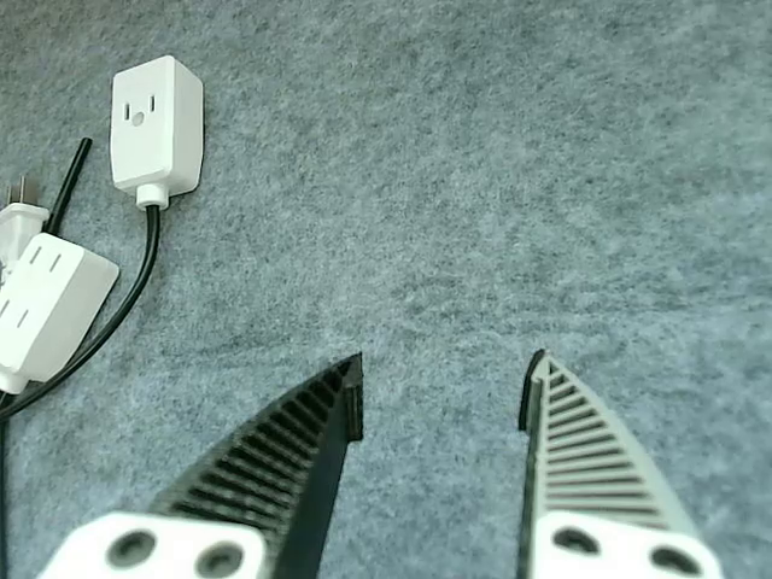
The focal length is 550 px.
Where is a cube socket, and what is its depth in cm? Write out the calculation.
Position in the image: (155, 127)
Opposite edges: (157, 58), (157, 204)
Size in pixels = 204 - 58 = 146 px
Actual size ≈ 5.6 cm
Depth = focal length * actual size / size in pixels = 550 * 5.6 / 146 = 21.1 cm
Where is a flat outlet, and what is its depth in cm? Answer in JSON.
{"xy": [48, 303], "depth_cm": 18.7}
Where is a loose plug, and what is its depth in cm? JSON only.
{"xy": [18, 222], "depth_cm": 21.5}
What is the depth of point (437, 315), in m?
0.158
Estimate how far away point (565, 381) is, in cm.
11.5
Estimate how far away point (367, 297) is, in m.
0.167
